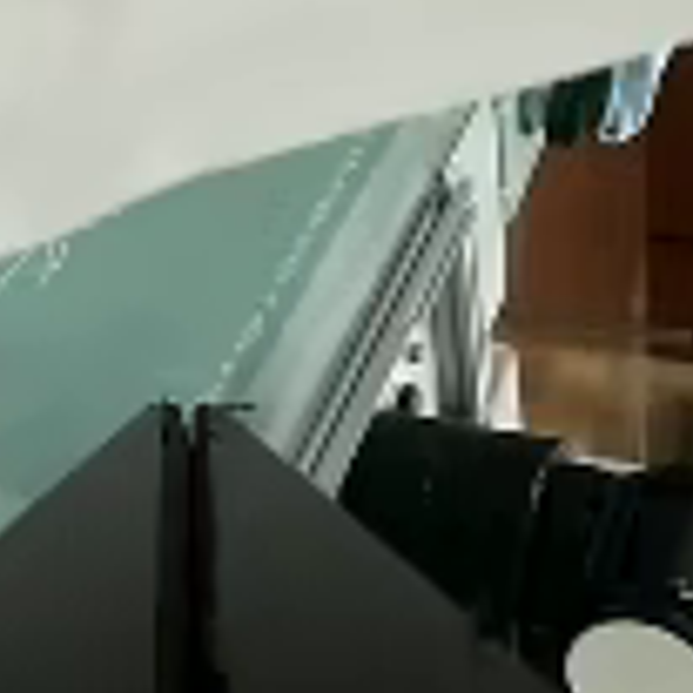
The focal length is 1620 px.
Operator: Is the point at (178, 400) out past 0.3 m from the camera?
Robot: Yes.
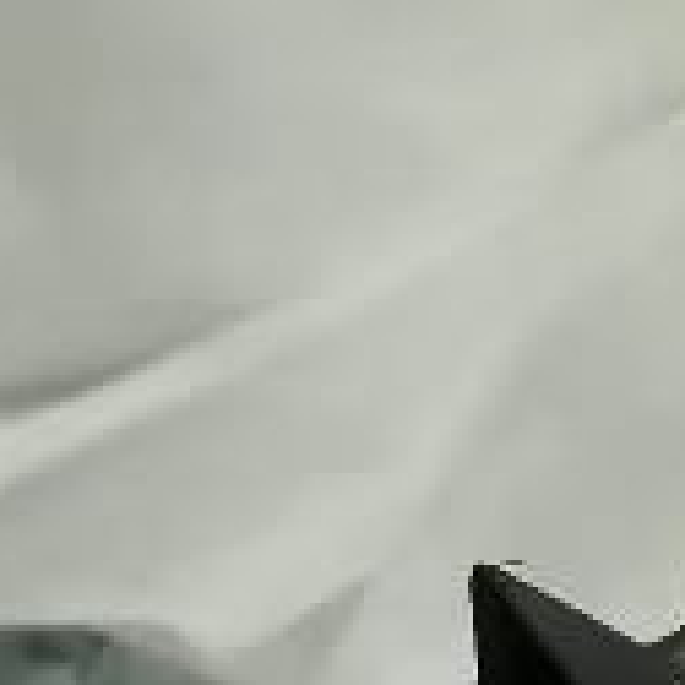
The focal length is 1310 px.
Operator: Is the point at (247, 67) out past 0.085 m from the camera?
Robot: Yes.
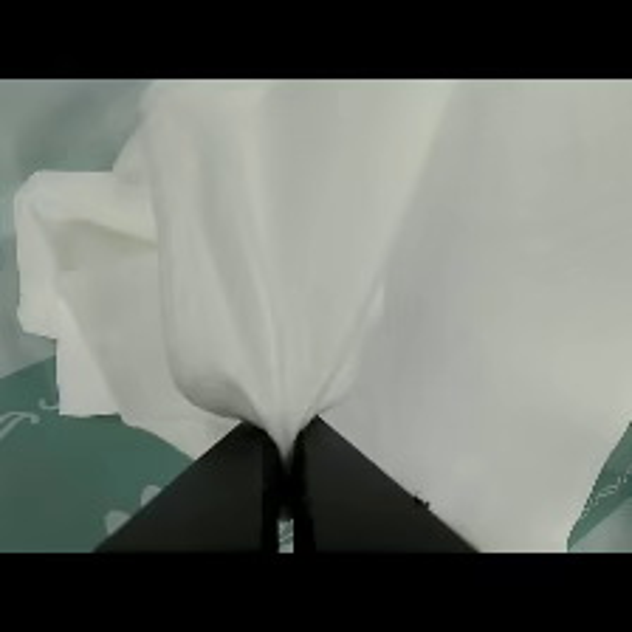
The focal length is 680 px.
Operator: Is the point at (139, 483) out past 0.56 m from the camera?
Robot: No.
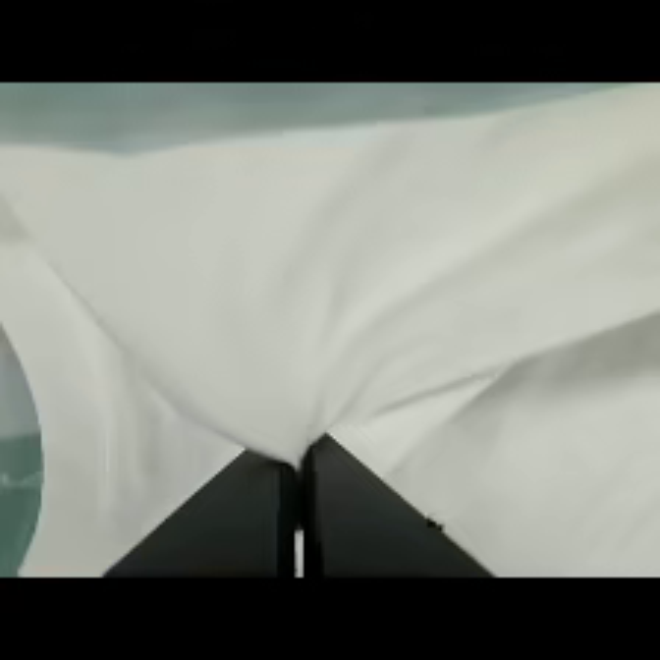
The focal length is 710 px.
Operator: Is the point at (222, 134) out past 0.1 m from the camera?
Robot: Yes.
